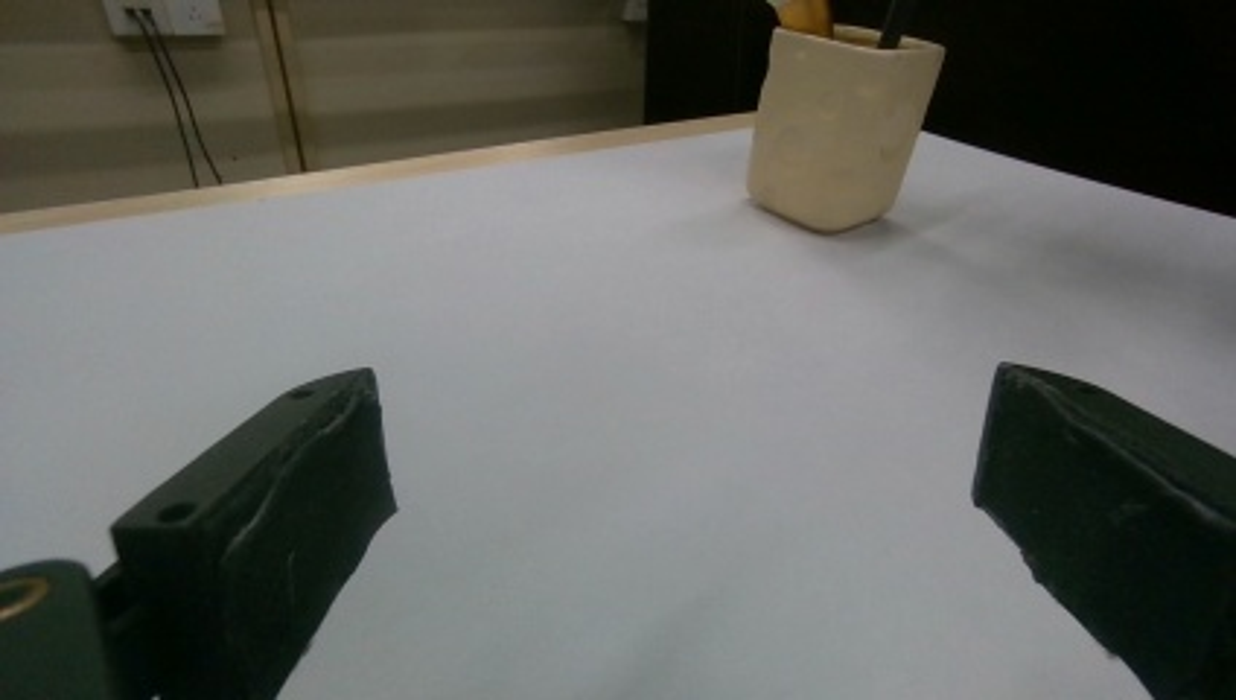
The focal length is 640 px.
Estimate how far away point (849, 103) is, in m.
0.351
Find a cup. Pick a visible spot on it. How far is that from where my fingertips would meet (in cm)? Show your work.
Where the fingertips would meet: at (672, 392), depth ≈ 11.4 cm
Cup: at (846, 88), depth ≈ 34.8 cm
Forward = object depth - fingertip depth = 34.8 - 11.4 = 23.4 cm
Right of the fingertips ≈ 11.6 cm
Down from the fingertips ≈ -15.2 cm
Straight-line distance = sqrt(forward^2 + right^2 + down^2) = sqrt(23.4^2 + 11.6^2 + (-15.2)^2) = 30.2 cm
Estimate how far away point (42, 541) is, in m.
0.177
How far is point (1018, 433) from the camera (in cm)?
8.5
